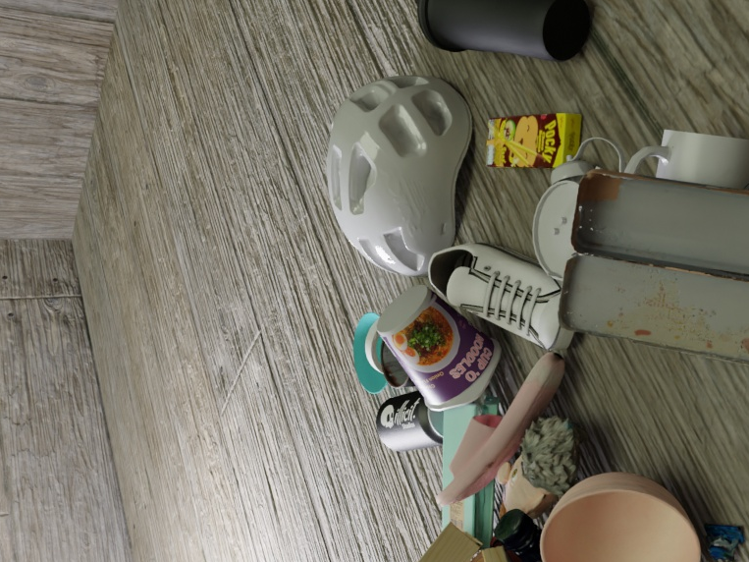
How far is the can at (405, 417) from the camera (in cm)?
123.4
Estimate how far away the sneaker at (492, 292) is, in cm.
107.1
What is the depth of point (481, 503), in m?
1.089
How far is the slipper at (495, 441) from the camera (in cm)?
103.6
